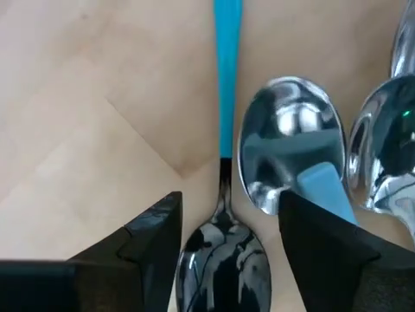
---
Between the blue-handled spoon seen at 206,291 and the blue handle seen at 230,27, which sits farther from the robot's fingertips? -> blue handle
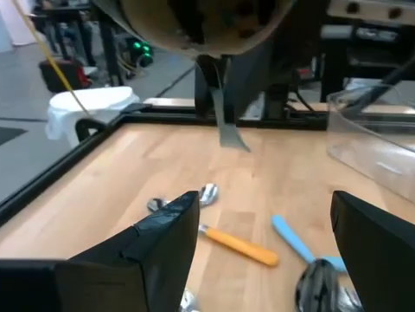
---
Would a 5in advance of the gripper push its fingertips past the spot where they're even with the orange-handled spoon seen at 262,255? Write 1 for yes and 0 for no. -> 0
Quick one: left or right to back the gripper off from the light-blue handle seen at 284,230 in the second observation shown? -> left
